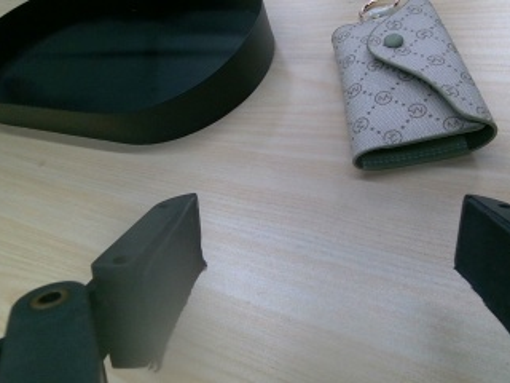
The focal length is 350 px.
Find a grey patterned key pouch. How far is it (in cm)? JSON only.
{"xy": [416, 109], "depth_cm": 16.4}
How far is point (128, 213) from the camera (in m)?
0.198
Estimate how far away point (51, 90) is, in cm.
29.3
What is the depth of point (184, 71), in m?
0.260
